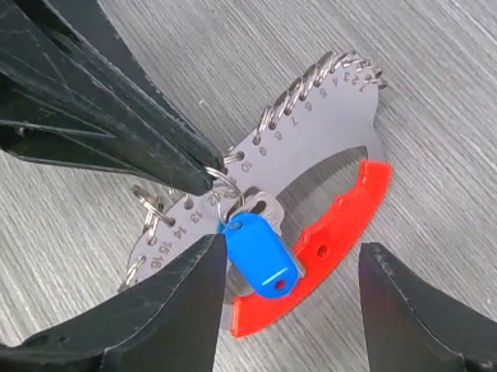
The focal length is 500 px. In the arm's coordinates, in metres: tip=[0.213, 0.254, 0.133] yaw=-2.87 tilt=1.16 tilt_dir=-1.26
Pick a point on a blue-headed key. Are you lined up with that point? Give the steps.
Blue-headed key: at (261, 252)
Where the gripper would land if it went straight down: (309, 287)
Error right in the image ≈ -0.018 m
Error up in the image ≈ 0.010 m
Image right, in the arm's axes = (cos(yaw), sin(yaw)) = (cos(-2.87), sin(-2.87)) = (-0.963, -0.268)
Image up, in the arm's axes = (-sin(yaw), cos(yaw)) = (0.268, -0.963)
Move = error right × image right + error up × image up = -0.018 × (-0.963, -0.268) + 0.010 × (0.268, -0.963) = (0.020, -0.005) m
Goal = tip + move = (0.213, 0.254) + (0.020, -0.005) = (0.233, 0.249) m
Length of the move = √(0.020² + (-0.005)²) = 0.021 m
Lined up (within 0.02 m)? 0.021 ≥ 0.02, so no
